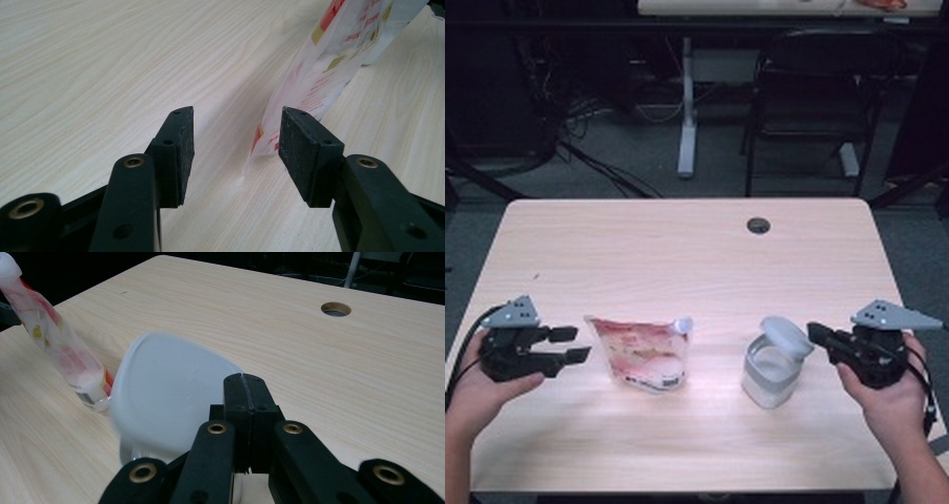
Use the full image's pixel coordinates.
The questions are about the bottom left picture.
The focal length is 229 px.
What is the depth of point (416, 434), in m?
0.235
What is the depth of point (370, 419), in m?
0.251
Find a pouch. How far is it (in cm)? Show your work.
Pixel: (51, 341)
Opposite edges: (37, 343), (65, 321)
Apparent size = sqrt((65 - 37)^2 + (343 - 321)^2) = 36 px
Real size ≈ 3.3 cm
Distance = focal length * real size / apparent size = 229 * 3.3 / 36 = 21.0 cm
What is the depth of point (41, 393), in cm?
33.2
